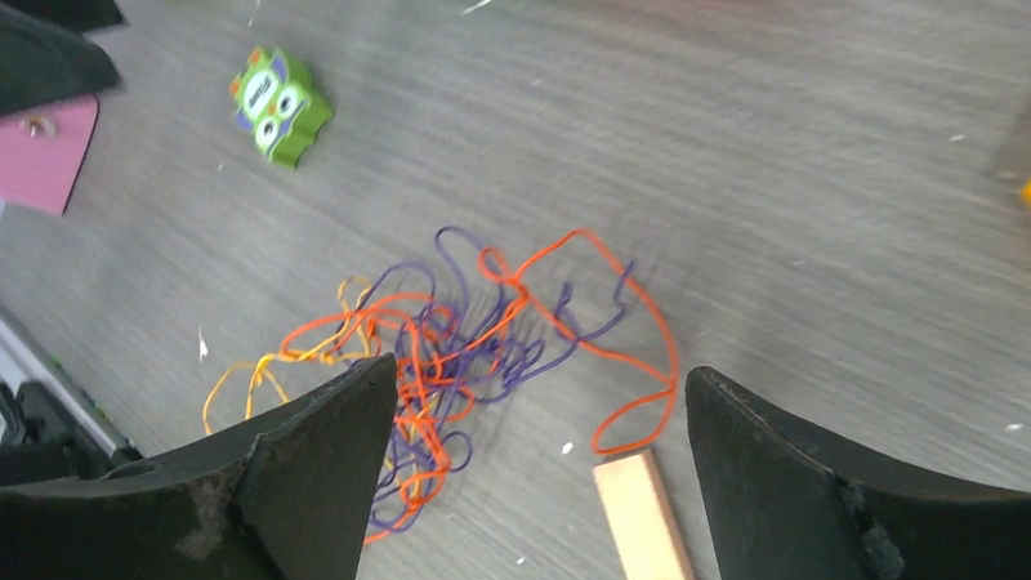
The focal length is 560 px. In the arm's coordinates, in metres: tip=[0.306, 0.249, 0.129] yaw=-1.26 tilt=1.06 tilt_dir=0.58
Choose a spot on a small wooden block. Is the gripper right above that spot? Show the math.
Small wooden block: pixel (650, 547)
Spot straight below the gripper: (649, 375)
Gap right in the picture: about 0.002 m
Gap up in the picture: about -0.072 m
Picture right, in the arm's axes = (cos(yaw), sin(yaw)) = (cos(-1.26), sin(-1.26)) = (0.306, -0.952)
Picture up, in the arm's axes = (-sin(yaw), cos(yaw)) = (0.952, 0.306)
Move = gap right * picture right + gap up * picture up = 0.002 * (0.306, -0.952) + (-0.072) * (0.952, 0.306) = (-0.068, -0.024) m
Goal = tip + move = (0.306, 0.249) + (-0.068, -0.024) = (0.238, 0.225) m
Distance to move = sqrt((-0.068)^2 + (-0.024)^2) = 0.072 m
Lined up (within 0.02 m)? 0.072 >= 0.02, so no
